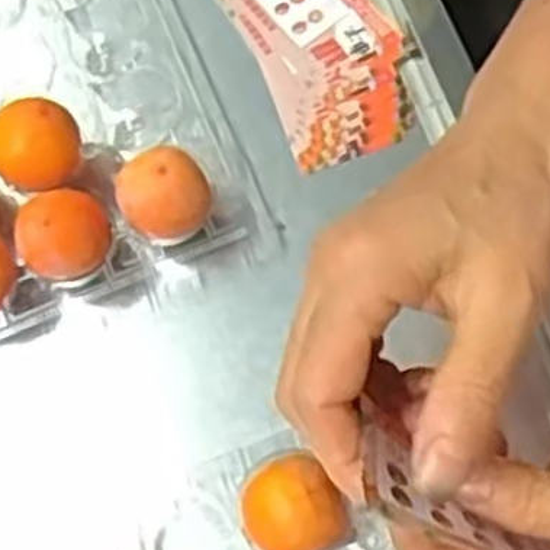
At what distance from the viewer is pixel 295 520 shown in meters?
0.407

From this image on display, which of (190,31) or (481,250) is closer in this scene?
(481,250)

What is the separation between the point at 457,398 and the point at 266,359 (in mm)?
185

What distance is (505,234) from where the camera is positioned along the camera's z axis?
0.985ft

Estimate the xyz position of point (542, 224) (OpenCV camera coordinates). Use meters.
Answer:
(0.076, -0.015, 0.303)

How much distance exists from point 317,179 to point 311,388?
0.199 metres

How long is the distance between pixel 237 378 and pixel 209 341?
2.1 cm

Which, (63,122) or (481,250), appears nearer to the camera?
(481,250)

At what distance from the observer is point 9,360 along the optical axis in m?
0.517

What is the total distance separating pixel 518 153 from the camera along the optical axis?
31.6cm

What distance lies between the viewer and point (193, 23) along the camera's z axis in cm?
51.9

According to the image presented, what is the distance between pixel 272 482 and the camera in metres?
0.413

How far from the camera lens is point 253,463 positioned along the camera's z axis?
1.422 ft

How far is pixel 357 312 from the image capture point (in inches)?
11.77

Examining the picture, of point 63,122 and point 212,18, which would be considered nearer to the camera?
point 63,122

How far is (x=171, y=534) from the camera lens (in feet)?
1.505

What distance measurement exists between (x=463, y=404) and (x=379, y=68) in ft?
0.802

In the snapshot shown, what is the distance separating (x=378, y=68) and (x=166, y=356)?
16.4 cm

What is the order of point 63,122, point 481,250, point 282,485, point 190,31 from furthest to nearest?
point 190,31, point 63,122, point 282,485, point 481,250

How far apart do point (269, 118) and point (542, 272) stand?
23.2 cm

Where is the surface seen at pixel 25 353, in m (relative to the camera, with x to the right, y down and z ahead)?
(-0.119, 0.036, 0.518)

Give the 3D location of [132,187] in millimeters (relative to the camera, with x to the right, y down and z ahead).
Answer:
(-60, -37, 447)

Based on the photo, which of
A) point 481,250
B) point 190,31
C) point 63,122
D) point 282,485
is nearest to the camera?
point 481,250
